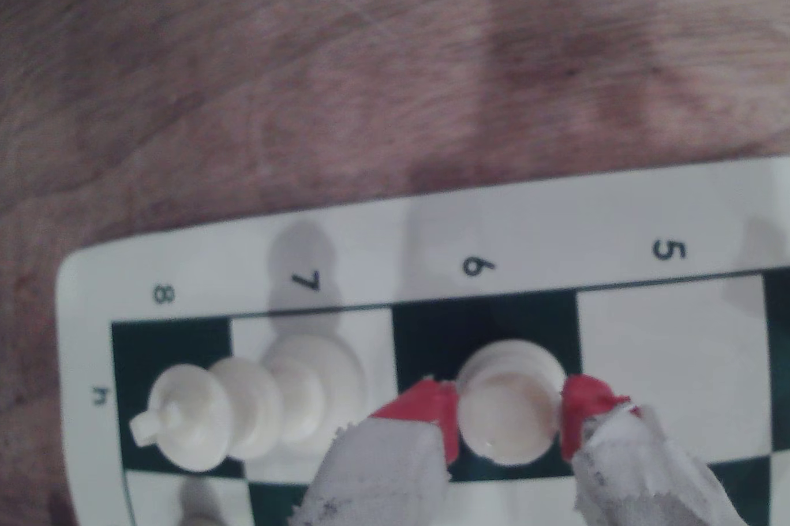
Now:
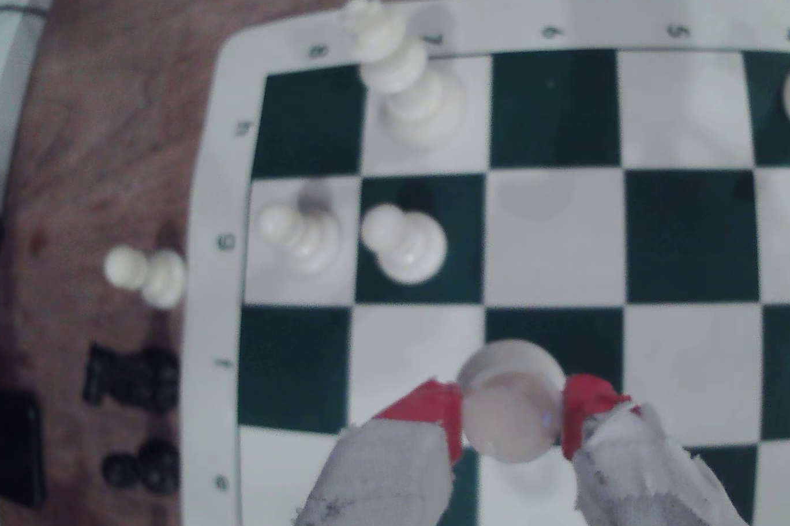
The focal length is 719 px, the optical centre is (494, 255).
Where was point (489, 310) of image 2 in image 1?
out of view
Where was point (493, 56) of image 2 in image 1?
[392, 308]
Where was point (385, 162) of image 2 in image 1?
[273, 464]
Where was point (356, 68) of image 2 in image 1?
[212, 324]
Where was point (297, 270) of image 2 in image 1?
out of view
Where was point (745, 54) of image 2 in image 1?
[768, 276]
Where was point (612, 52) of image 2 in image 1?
[570, 295]
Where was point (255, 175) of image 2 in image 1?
[128, 462]
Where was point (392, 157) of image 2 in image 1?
[280, 459]
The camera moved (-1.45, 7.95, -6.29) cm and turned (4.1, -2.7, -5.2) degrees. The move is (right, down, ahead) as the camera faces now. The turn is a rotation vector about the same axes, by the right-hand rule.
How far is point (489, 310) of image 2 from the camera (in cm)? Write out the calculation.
In image 1: out of view, so can't triangulate
Depth ≈ 19.2 cm
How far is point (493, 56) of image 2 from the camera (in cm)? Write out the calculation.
In image 1: (392, 308)
Lens distortion: too large to triangulate
Depth ≈ 20.7 cm
